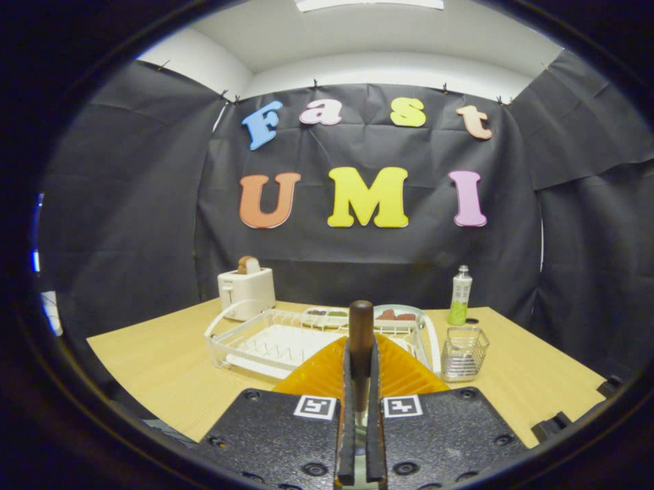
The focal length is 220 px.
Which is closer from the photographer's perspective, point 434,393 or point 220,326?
point 434,393

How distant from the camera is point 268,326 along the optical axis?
52.3cm

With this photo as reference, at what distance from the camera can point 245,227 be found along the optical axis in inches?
38.18

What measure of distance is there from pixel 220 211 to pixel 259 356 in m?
0.889

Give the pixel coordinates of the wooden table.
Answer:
[158,367]

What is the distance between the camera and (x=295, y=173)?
945 millimetres

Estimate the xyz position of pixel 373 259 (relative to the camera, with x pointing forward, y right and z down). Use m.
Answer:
(0.867, 0.186, 0.067)

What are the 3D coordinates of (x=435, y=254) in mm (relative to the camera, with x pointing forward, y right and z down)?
(808, 435, 44)

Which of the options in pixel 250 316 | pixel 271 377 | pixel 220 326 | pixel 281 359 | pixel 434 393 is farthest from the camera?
pixel 250 316

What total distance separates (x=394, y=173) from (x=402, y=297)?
1.981 ft

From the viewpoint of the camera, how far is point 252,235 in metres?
0.964

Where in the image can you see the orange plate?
[321,374]

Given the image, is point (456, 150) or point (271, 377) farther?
point (456, 150)

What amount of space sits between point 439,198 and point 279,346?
846 mm

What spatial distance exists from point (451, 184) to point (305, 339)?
2.874ft

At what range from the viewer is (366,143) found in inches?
35.32

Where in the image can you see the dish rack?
(274, 337)

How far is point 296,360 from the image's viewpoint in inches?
14.04

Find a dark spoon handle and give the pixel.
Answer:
(360, 340)

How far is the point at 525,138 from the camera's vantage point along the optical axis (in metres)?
0.649

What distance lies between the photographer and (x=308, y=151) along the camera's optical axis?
94.2 cm
